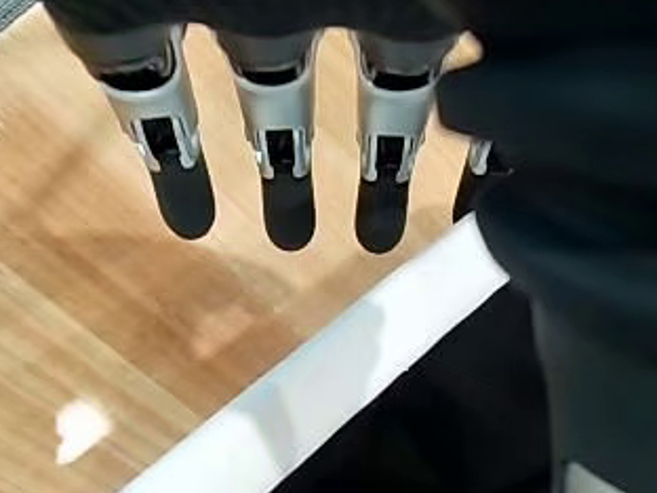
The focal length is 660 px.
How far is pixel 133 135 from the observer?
0.165 metres

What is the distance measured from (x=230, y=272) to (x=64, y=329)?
0.196 ft

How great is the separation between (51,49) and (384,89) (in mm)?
153

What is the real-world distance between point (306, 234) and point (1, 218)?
0.103m

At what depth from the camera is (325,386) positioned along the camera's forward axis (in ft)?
0.492

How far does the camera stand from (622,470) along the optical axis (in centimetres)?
6.6

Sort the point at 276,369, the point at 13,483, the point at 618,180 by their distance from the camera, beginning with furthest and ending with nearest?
the point at 13,483, the point at 276,369, the point at 618,180

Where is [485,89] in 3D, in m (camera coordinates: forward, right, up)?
(0.061, 0.014, 0.014)

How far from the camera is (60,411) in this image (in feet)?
0.711

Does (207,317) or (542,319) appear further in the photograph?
(207,317)

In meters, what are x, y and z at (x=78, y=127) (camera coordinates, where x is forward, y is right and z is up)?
(0.243, -0.086, 0.039)

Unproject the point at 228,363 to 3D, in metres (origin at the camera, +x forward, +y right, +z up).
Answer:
(0.237, -0.037, -0.043)

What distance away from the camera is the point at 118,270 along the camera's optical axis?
0.234 meters

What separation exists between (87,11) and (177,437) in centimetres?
16.7

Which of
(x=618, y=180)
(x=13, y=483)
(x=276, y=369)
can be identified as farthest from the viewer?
(x=13, y=483)

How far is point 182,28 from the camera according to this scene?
0.130m

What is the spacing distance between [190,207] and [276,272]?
0.242 feet

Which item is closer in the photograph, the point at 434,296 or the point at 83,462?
the point at 434,296

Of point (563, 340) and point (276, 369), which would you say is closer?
point (563, 340)

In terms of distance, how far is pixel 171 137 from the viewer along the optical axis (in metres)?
0.164

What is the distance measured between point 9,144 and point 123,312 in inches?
2.57

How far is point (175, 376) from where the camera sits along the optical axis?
0.231m

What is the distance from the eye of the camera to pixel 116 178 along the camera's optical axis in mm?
243
